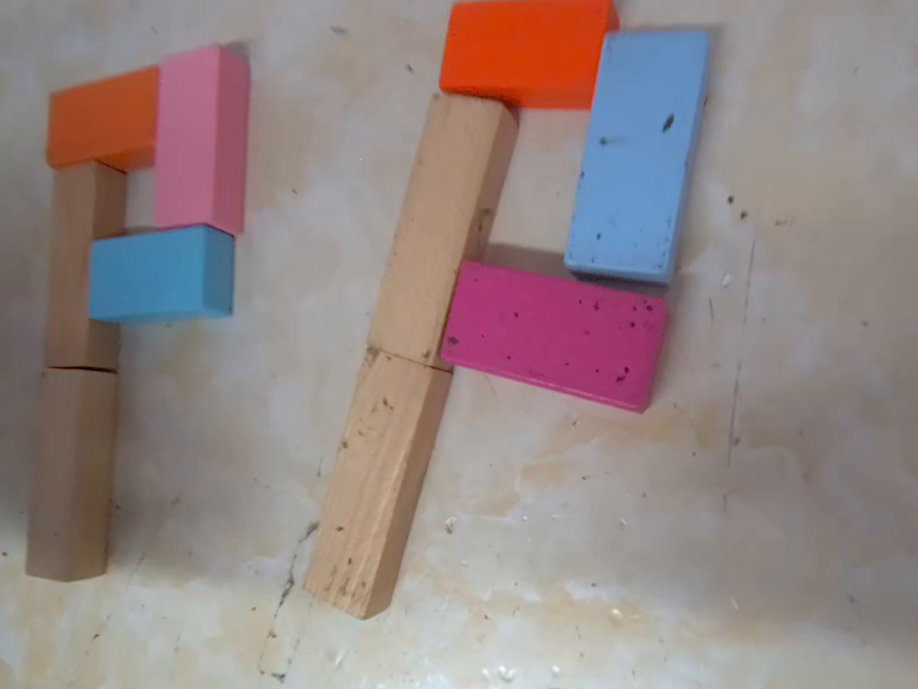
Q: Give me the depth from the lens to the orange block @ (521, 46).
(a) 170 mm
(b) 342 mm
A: (a) 170 mm
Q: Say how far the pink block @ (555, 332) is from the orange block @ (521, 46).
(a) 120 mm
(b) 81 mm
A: (b) 81 mm
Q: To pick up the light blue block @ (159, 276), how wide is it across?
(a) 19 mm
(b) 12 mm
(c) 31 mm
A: (c) 31 mm
